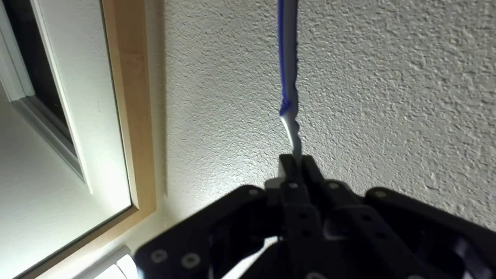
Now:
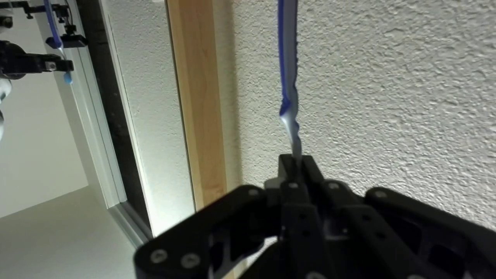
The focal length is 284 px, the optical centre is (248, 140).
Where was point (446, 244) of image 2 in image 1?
on the gripper
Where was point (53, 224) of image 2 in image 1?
out of view
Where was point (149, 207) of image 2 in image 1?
[61, 94]
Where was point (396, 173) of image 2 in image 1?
[305, 35]
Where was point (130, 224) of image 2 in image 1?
[40, 119]
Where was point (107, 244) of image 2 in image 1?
[13, 138]
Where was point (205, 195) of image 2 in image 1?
[123, 60]
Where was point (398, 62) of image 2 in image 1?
out of view
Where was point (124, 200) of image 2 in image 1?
[31, 94]
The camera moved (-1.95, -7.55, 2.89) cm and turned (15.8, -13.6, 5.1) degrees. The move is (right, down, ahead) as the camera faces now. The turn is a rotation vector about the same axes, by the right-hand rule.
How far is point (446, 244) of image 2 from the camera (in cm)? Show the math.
In image 1: it moves with the camera, so can't triangulate
Depth by eye ≈ 9.8 cm
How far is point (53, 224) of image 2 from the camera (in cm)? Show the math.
In image 1: out of view, so can't triangulate
Depth by eye ≈ 191.1 cm
